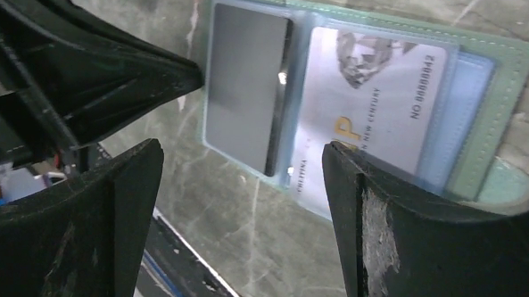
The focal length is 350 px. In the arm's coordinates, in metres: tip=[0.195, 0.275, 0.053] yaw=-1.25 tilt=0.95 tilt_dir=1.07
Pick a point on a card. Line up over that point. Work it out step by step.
Card: pixel (370, 88)
Spot straight below the gripper: (297, 125)
Offset right in the picture ≈ 0.034 m
Offset up in the picture ≈ 0.022 m
Picture right, in the arm's axes = (cos(yaw), sin(yaw)) = (cos(-1.25), sin(-1.25)) = (0.315, -0.949)
Picture up, in the arm's axes = (-sin(yaw), cos(yaw)) = (0.949, 0.315)
Move = offset right * picture right + offset up * picture up = 0.034 * (0.315, -0.949) + 0.022 * (0.949, 0.315) = (0.032, -0.025) m
Target = tip + move = (0.195, 0.275) + (0.032, -0.025) = (0.227, 0.250) m
Length of the move = sqrt(0.032^2 + (-0.025)^2) = 0.041 m
Lined up already (within 0.02 m)? 0.041 >= 0.02, so no
